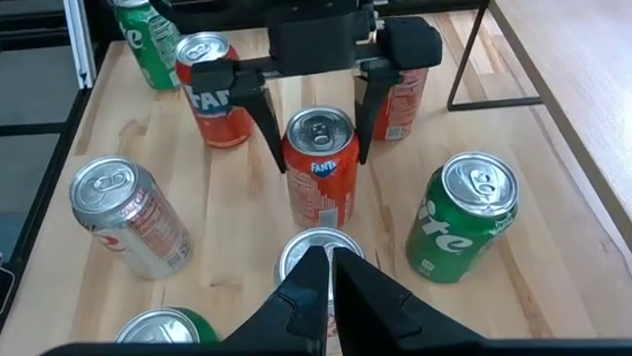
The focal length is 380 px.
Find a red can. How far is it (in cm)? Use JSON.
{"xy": [319, 141], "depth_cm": 29.5}
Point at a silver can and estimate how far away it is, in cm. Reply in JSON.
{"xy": [122, 210], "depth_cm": 28.2}
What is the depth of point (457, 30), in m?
0.557
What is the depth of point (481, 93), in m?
0.481
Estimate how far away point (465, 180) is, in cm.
26.4
